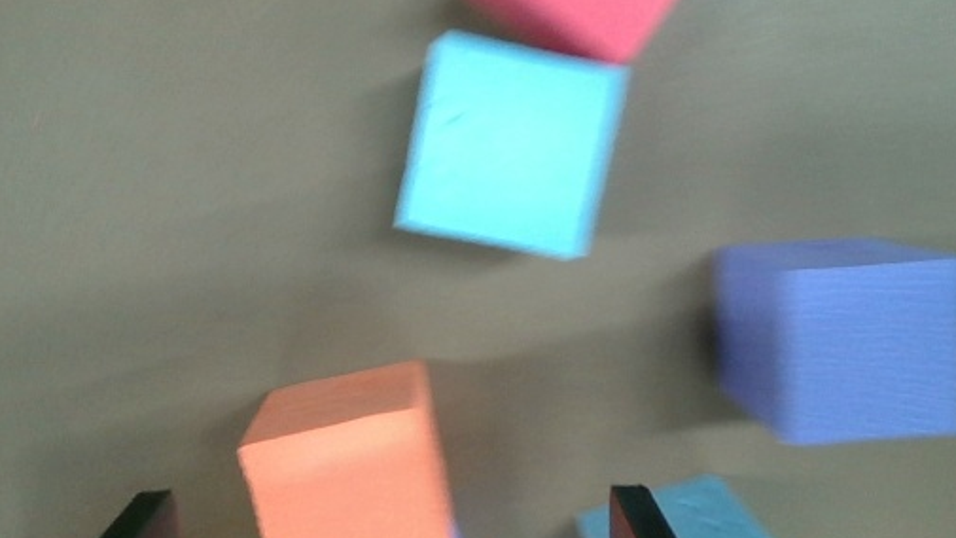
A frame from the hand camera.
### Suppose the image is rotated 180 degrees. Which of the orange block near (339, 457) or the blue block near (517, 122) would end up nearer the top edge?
the orange block

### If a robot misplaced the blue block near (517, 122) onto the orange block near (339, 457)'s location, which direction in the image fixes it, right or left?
right

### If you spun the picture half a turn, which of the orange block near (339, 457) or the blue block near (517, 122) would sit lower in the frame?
the blue block

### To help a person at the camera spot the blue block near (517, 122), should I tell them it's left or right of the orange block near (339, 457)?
right

